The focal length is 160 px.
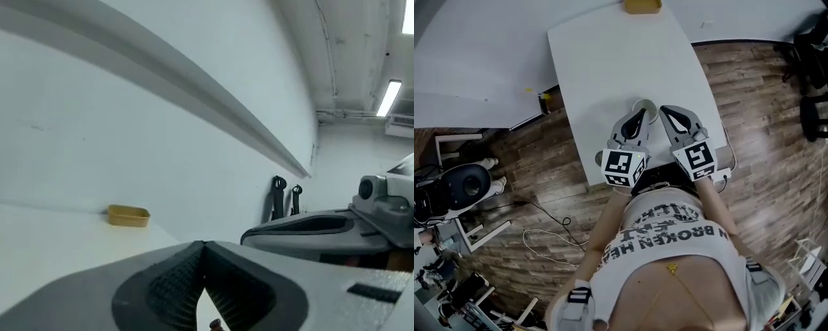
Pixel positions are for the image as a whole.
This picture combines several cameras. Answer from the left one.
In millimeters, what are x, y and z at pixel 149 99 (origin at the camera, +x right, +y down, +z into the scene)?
(-265, -307, 685)

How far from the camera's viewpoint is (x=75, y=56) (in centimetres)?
41.8

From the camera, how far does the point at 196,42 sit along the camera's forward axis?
2.103ft

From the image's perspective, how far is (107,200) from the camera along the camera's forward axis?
604 mm

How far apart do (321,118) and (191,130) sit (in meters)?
4.65

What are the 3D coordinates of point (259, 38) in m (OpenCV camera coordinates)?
(0.454, -1.068, 1.100)

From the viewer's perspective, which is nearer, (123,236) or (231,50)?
(123,236)

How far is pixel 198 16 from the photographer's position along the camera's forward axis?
2.036 ft

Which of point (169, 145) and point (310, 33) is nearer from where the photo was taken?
point (169, 145)

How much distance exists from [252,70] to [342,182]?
14.916 feet

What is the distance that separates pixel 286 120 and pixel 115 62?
175.5 cm

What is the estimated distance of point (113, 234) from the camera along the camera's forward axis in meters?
0.47

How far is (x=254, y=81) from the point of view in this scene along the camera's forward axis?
3.529ft

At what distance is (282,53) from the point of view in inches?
59.55

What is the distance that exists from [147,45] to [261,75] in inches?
36.38

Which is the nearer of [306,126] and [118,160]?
[118,160]

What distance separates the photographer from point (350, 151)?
12.149 feet
